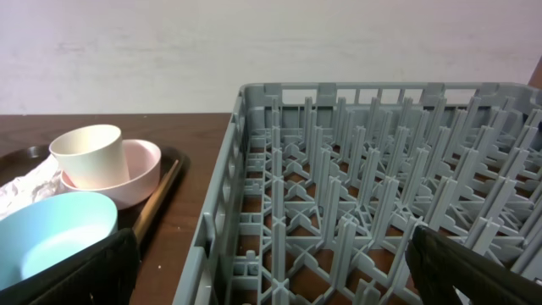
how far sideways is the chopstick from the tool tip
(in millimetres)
Measured sideways from the fingers, the position of the chopstick is 142 mm left.
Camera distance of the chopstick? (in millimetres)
Relative to the camera, the chopstick sits at a depth of 310 mm.
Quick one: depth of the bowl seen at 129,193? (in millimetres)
The depth of the bowl seen at 129,193 is 327 mm.
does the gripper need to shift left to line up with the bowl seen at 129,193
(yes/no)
yes
